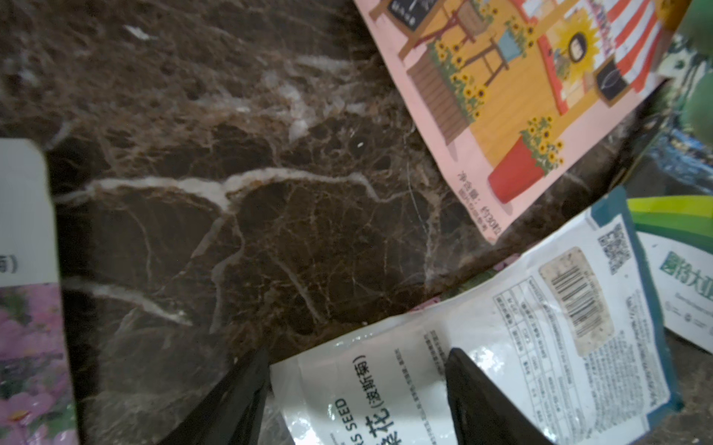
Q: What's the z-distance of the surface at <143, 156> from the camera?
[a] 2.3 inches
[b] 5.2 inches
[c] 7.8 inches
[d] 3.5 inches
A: [d] 3.5 inches
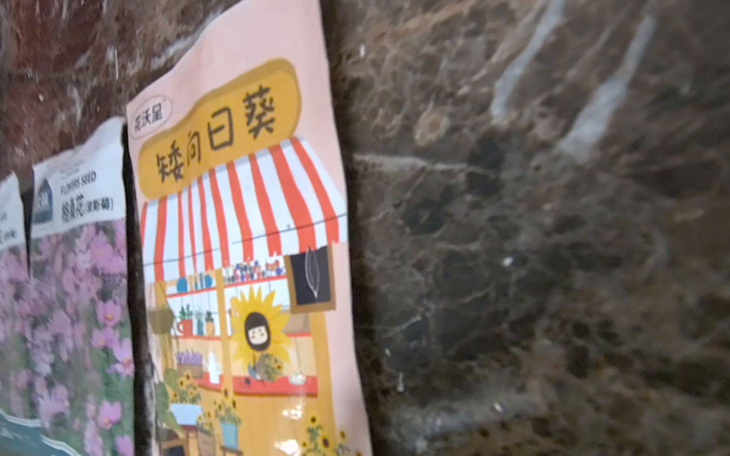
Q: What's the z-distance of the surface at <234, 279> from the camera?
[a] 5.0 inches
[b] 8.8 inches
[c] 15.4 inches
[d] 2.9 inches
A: [a] 5.0 inches
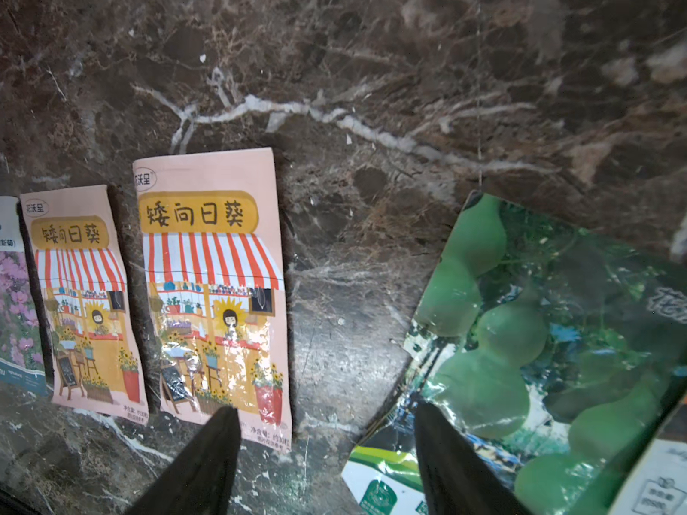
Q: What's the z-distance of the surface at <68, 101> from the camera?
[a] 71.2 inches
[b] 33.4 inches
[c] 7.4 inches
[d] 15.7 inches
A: [c] 7.4 inches
